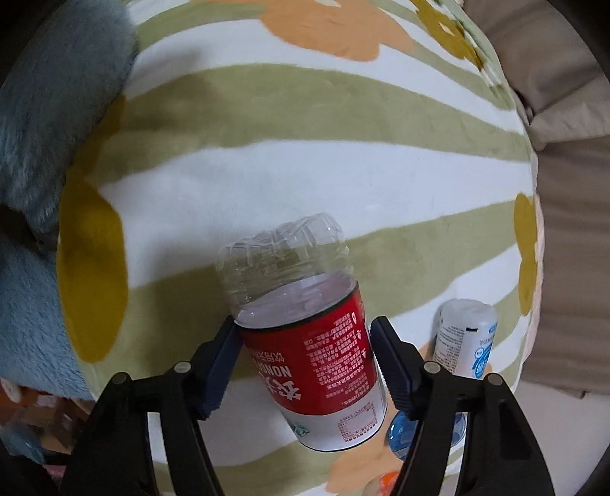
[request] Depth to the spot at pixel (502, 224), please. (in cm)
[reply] 23.5 cm
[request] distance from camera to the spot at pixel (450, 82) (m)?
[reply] 0.213 m
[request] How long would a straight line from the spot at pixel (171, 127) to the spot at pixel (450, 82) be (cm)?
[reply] 35.1 cm
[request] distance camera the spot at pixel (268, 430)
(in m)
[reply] 0.129 m
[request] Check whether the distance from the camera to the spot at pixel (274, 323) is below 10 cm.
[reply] Yep
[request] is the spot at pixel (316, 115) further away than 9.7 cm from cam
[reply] Yep
